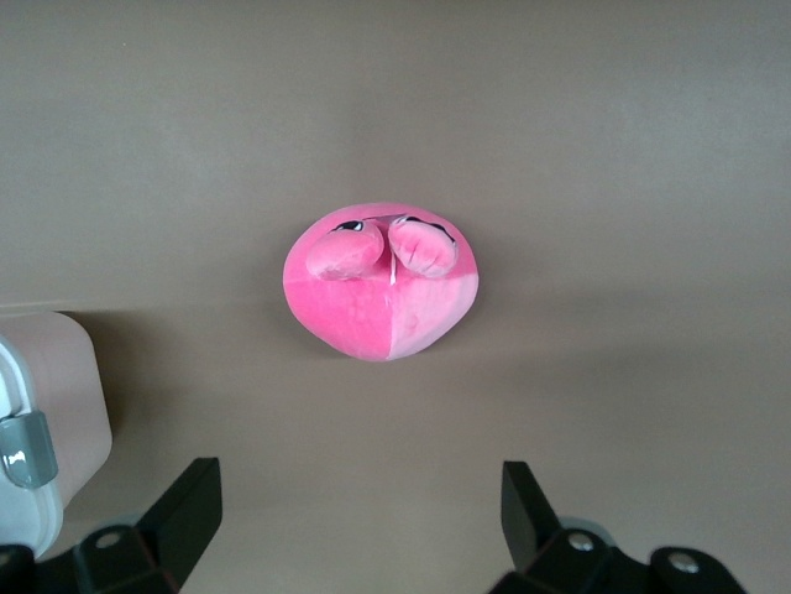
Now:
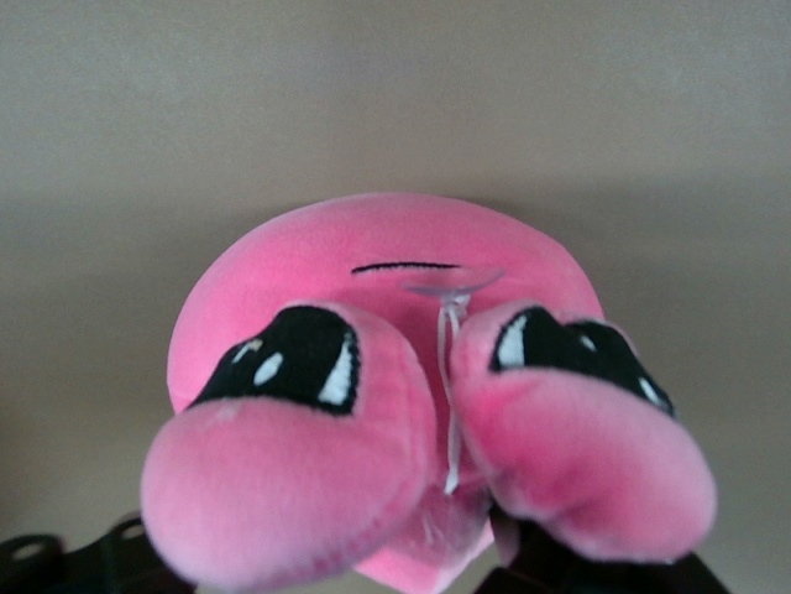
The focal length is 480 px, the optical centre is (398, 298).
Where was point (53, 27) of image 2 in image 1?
[228, 143]
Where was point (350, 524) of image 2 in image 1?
[368, 258]
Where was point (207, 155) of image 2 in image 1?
[293, 196]
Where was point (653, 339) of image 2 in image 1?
[517, 281]
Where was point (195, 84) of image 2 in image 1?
[289, 164]
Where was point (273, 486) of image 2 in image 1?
[350, 249]
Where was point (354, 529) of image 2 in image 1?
[369, 259]
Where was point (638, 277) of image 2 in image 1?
[504, 248]
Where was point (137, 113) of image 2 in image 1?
[262, 178]
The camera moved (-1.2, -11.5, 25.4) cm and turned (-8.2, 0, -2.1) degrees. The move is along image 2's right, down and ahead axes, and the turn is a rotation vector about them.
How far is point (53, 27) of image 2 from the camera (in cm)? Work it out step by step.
In image 1: (228, 143)
Lens distortion: small
With the camera's turn undone = (228, 143) rotated by (8.2, 0, 2.1) degrees = (225, 56)
Shift in x = 225 − 53 = 172 px
Pixels from centre = 225 − 398 = -173 px
Depth = (focal length × move right − pixels from centre × move ahead) / shift = (480 × (-1.2) − (-173) × 25.4) / 172 = (-576 − (-4394.2)) / 172 = 3818.2 / 172 = 22.2 cm
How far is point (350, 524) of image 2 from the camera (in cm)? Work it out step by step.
In image 1: (368, 258)
Lens distortion: small
With the camera's turn undone = (368, 258) rotated by (8.2, 0, 2.1) degrees = (370, 186)
Shift in y = 186 − 524 = -338 px
Pixels from centre = 186 − 298 = -112 px
Depth = (focal length × move down − pixels from centre × move ahead) / shift = (480 × (-11.5) − (-112) × 25.4) / (-338) = (-5520 − (-2844.8)) / (-338) = -2675.2 / (-338) = 7.9 cm
